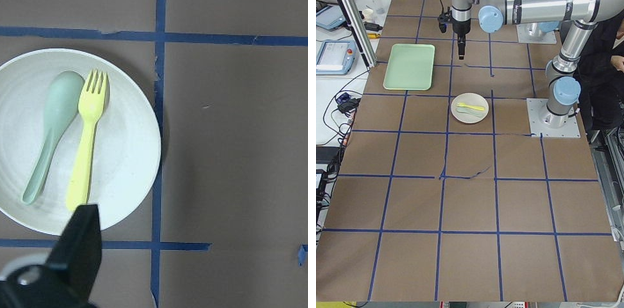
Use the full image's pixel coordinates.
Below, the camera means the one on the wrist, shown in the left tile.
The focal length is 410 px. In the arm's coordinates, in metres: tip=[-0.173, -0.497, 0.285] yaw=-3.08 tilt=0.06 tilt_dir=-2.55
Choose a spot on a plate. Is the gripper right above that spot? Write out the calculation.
Plate: pixel (0, 141)
Where the gripper would land: (197, 102)
Gap right in the picture ≈ -0.212 m
Gap up in the picture ≈ -0.038 m
Picture right, in the arm's axes = (cos(yaw), sin(yaw)) = (cos(-3.08), sin(-3.08)) = (-0.998, -0.062)
Picture up, in the arm's axes = (-sin(yaw), cos(yaw)) = (0.062, -0.998)
Move = gap right × picture right + gap up × picture up = -0.212 × (-0.998, -0.062) + (-0.038) × (0.062, -0.998) = (0.209, 0.051) m
New position = tip + move = (-0.173, -0.497) + (0.209, 0.051) = (0.036, -0.446) m
Distance to move = √(0.209² + 0.051²) = 0.215 m
Lined up (within 0.02 m)? 0.215 ≥ 0.02, so no
